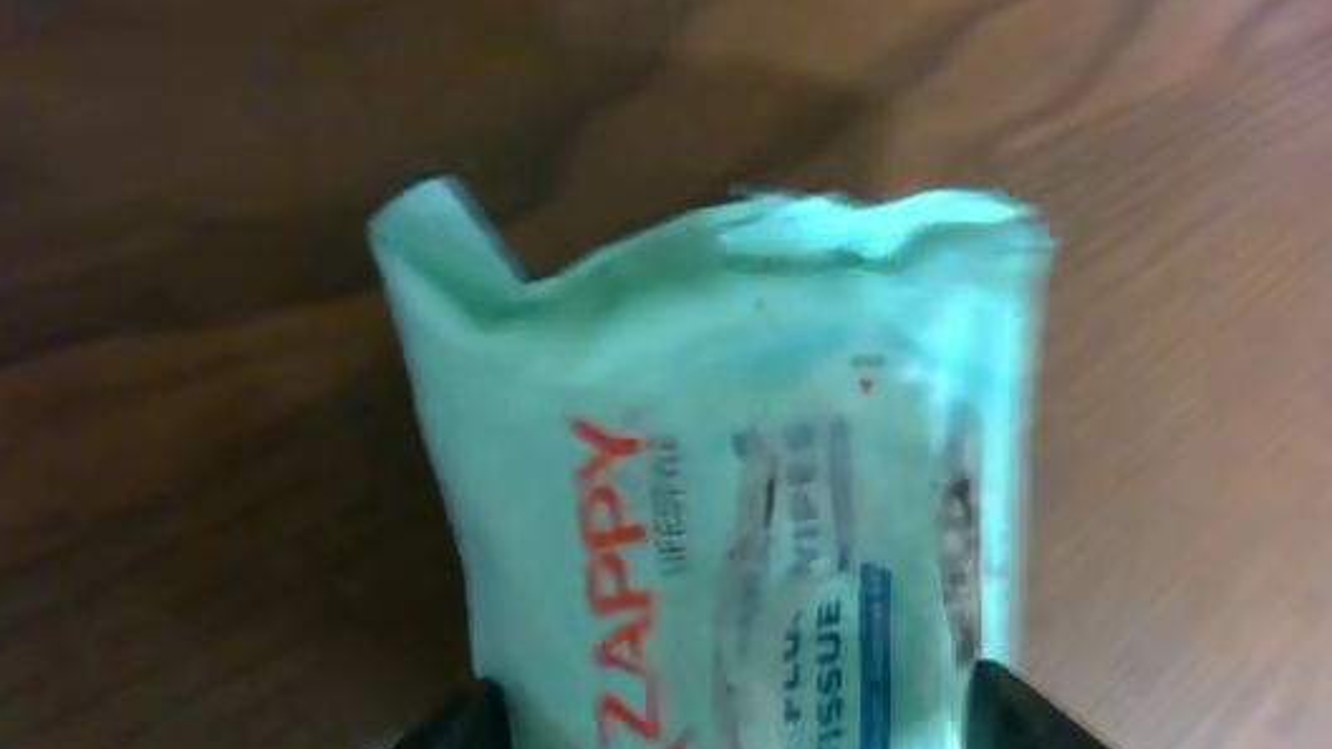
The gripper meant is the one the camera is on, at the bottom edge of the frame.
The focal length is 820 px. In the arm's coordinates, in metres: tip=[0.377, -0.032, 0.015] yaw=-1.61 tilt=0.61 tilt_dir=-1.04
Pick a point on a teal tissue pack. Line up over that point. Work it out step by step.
Teal tissue pack: pixel (722, 409)
Spot straight below the gripper: (717, 745)
Gap right in the image ≈ -0.002 m
Gap up in the image ≈ 0.040 m
Image right, in the arm's axes = (cos(yaw), sin(yaw)) = (cos(-1.61), sin(-1.61)) = (-0.039, -0.999)
Image up, in the arm's axes = (-sin(yaw), cos(yaw)) = (0.999, -0.039)
Move = gap right × image right + gap up × image up = -0.002 × (-0.039, -0.999) + 0.040 × (0.999, -0.039) = (0.040, 0.000) m
Target = tip + move = (0.377, -0.032) + (0.040, 0.000) = (0.417, -0.032) m
Distance to move = √(0.040² + 0.000²) = 0.040 m
Lined up before the move (within 0.02 m)? 0.040 ≥ 0.02, so no
